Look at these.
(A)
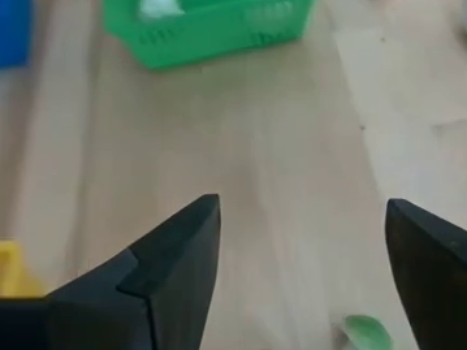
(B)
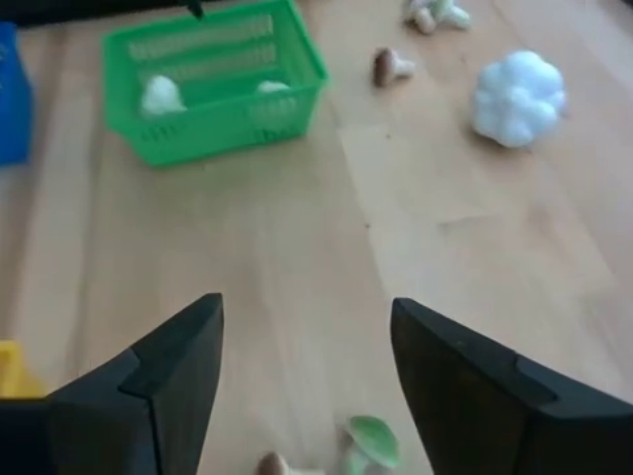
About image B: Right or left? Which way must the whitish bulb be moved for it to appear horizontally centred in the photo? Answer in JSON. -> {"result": "right"}
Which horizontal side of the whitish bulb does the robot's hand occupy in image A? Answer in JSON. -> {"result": "right"}
